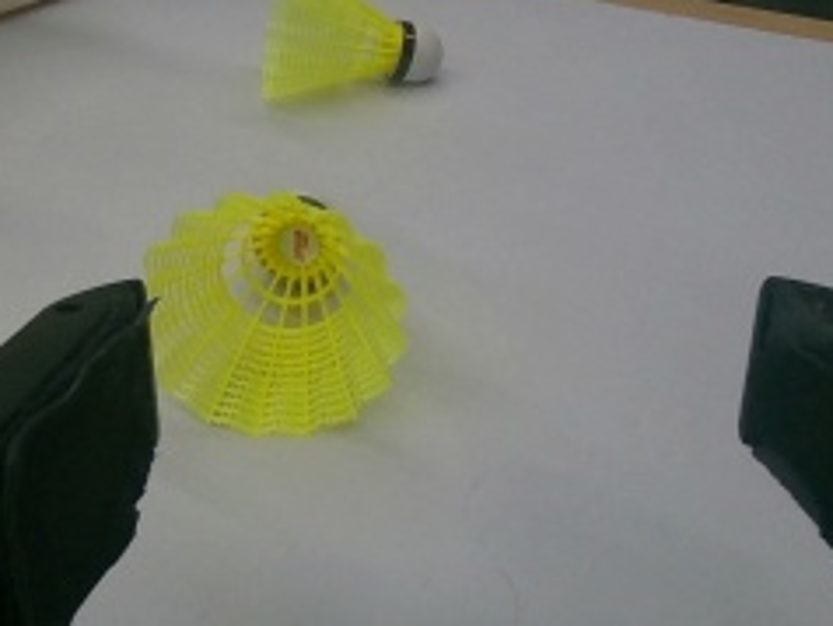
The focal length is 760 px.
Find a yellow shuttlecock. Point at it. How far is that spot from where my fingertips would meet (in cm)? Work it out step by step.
Where the fingertips would meet: at (443, 313), depth: about 11.2 cm
Yellow shuttlecock: at (337, 43), depth: about 33.2 cm
Ahead = object depth - fingertip depth = 33.2 - 11.2 = 22.0 cm
Right of the fingertips: about -2.9 cm
Down from the fingertips: about -10.5 cm
Distance = sqrt(ahead^2 + right^2 + down^2) = sqrt(22.0^2 + (-2.9)^2 + (-10.5)^2) = 24.5 cm
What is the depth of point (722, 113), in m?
0.334
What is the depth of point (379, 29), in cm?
33.5
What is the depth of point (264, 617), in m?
0.155
